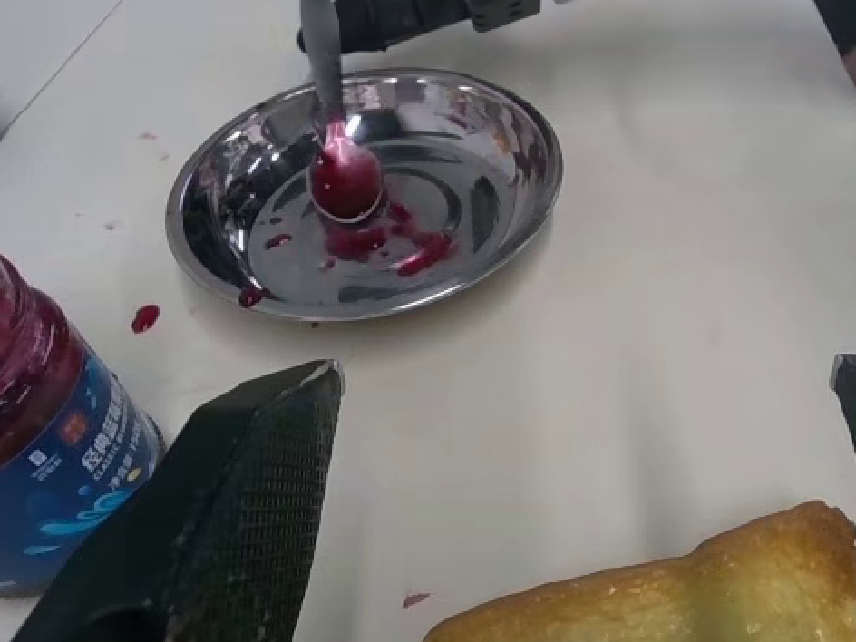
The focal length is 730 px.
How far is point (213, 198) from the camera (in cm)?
26.6
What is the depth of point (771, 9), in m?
0.36
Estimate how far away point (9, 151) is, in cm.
32.9
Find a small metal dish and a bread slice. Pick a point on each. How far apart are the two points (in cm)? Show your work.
Small metal dish: pixel (468, 155), depth ~ 28.8 cm
Bread slice: pixel (758, 641), depth ~ 15.1 cm
Offset in the image plane ~ 15.2 cm
Depth offset = 28.8 - 15.1 = 13.7 cm
Total distance = sqrt(offset in the image plane**2 + depth offset**2) = sqrt(15.2**2 + 13.7**2) = 20.5 cm
